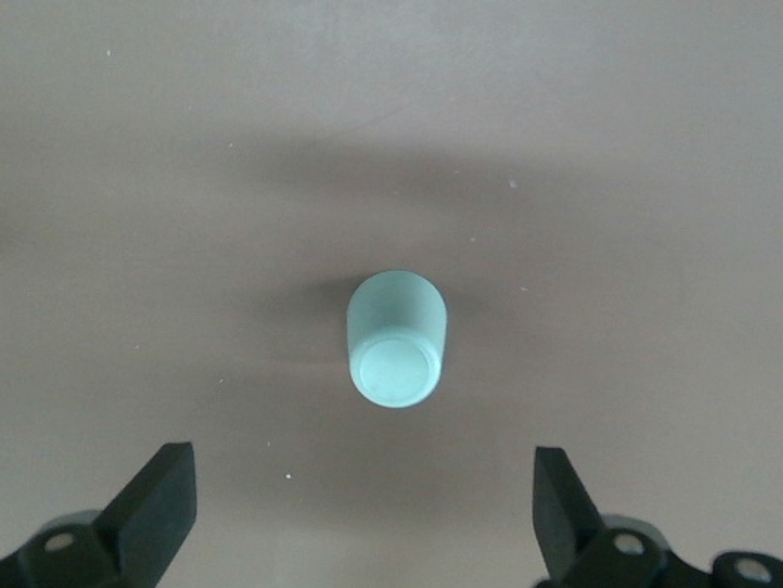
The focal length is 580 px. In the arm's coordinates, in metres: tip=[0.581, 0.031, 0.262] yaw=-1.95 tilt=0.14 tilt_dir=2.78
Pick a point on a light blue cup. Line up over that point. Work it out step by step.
Light blue cup: pixel (396, 308)
Where the gripper would land: (388, 242)
Offset right in the image ≈ 0.006 m
Offset up in the image ≈ -0.031 m
Image right, in the arm's axes = (cos(yaw), sin(yaw)) = (cos(-1.95), sin(-1.95)) = (-0.370, -0.929)
Image up, in the arm's axes = (-sin(yaw), cos(yaw)) = (0.929, -0.370)
Move = offset right * image right + offset up * image up = 0.006 * (-0.370, -0.929) + (-0.031) * (0.929, -0.370) = (-0.031, 0.006) m
Target = tip + move = (0.581, 0.031) + (-0.031, 0.006) = (0.550, 0.037) m
Length of the move = sqrt((-0.031)^2 + 0.006^2) = 0.032 m
Lined up to begin with (within 0.02 m)? 0.032 >= 0.02, so no
